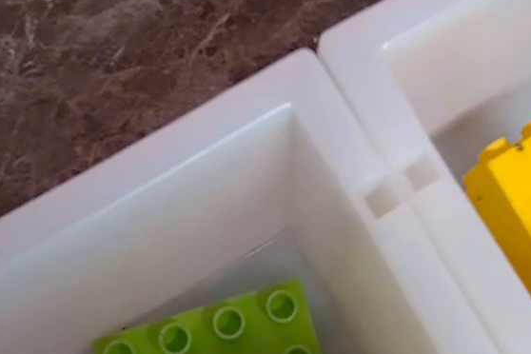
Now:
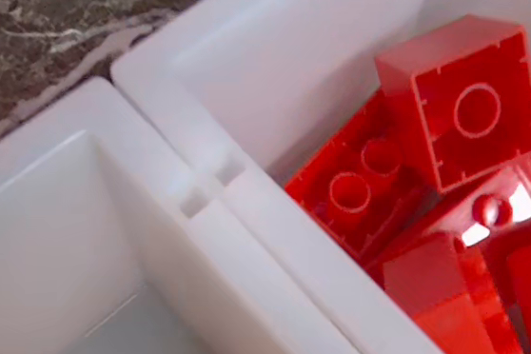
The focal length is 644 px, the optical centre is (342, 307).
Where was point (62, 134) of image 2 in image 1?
out of view
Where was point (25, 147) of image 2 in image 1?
out of view
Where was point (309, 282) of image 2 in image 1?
out of view
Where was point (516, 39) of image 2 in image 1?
out of view
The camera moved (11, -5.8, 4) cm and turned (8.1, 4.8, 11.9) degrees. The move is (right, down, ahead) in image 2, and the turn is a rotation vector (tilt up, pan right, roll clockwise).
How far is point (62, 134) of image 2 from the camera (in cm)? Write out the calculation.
In image 1: out of view, so can't triangulate
Depth by eye ≈ 13.2 cm
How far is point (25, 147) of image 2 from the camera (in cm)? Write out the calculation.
In image 1: out of view, so can't triangulate
Depth by eye ≈ 13.0 cm
